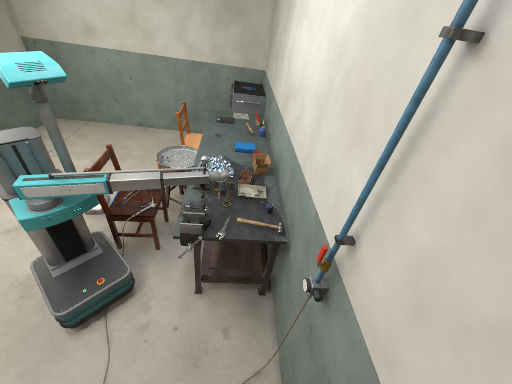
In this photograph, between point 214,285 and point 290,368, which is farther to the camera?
point 214,285

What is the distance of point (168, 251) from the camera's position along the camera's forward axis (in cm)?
220.0

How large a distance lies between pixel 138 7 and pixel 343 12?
325.5 centimetres

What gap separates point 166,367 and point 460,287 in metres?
1.74

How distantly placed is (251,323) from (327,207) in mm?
1258

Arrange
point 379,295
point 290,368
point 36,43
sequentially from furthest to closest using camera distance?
point 36,43
point 290,368
point 379,295

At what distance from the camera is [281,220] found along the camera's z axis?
165.2cm

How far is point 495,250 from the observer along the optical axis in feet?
1.28

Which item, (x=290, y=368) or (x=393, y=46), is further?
(x=290, y=368)

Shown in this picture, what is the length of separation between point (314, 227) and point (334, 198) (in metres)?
0.24

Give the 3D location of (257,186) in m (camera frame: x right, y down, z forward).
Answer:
(0.012, -0.044, 1.878)

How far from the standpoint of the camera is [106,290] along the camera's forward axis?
1.60 meters

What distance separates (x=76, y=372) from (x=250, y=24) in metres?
4.02

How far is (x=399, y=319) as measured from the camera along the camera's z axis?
58.5 centimetres

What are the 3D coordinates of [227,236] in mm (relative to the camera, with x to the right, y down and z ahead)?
(-179, 280, 1474)

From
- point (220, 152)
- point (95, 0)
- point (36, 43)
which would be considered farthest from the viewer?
point (36, 43)

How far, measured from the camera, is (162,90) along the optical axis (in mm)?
3730

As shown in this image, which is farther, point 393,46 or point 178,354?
point 178,354

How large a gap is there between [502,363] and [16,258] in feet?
9.43

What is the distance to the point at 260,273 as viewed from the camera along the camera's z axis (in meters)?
2.15

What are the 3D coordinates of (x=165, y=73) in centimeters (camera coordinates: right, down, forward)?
(-138.4, -181.2, 358.0)

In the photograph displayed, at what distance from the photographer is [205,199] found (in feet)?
5.63

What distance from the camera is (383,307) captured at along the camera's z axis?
2.116ft
